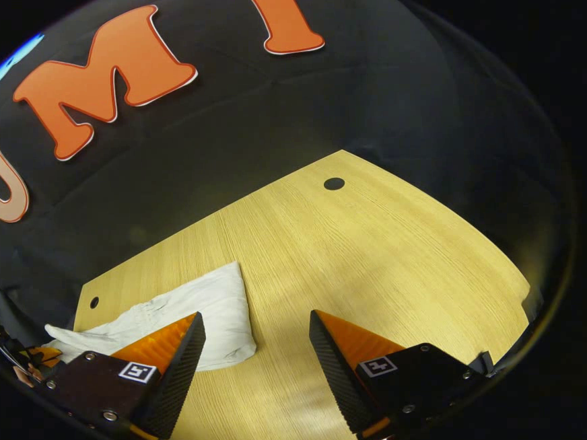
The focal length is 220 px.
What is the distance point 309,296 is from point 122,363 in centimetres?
32.5

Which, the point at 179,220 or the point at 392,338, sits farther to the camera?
the point at 179,220

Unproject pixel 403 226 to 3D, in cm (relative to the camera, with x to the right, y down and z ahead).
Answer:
(22.2, 1.3, 39.2)

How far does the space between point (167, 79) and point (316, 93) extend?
35.2cm

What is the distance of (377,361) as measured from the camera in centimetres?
7.3

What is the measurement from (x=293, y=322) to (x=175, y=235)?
46.2 centimetres

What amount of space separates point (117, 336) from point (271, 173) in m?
0.64

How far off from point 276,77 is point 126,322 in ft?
2.38

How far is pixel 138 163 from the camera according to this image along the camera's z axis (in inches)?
14.39

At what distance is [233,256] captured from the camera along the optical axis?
465 mm

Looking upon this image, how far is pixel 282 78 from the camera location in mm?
390

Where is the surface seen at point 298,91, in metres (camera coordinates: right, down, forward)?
(0.030, -0.349, 0.434)

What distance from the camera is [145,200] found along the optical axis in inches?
17.31

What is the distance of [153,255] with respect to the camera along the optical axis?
1.742 ft

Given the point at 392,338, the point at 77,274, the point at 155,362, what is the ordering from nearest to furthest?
the point at 155,362
the point at 392,338
the point at 77,274

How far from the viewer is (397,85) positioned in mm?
437

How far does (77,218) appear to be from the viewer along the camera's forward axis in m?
0.34

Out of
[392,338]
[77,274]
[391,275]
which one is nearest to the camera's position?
[392,338]

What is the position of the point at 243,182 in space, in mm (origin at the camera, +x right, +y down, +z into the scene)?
(-134, -117, 569)

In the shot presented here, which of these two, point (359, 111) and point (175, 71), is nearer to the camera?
point (175, 71)

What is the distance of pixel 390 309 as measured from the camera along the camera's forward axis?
289mm

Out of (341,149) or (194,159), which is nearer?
(194,159)

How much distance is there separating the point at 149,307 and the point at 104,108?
47.2cm
